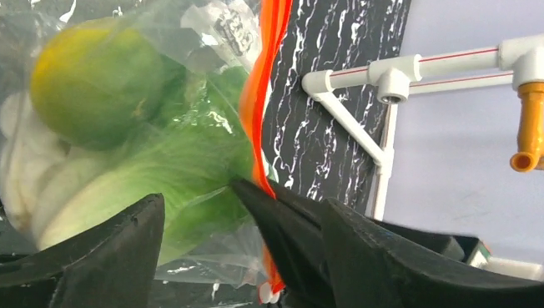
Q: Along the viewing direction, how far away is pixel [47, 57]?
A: It's about 197 mm away.
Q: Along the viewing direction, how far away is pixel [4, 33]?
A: It's about 254 mm away.
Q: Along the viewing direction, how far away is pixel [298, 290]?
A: It's about 213 mm away.
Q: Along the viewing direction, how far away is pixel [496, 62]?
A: It's about 422 mm away.
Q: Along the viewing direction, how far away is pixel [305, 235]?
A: It's about 187 mm away.
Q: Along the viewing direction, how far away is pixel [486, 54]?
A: It's about 426 mm away.
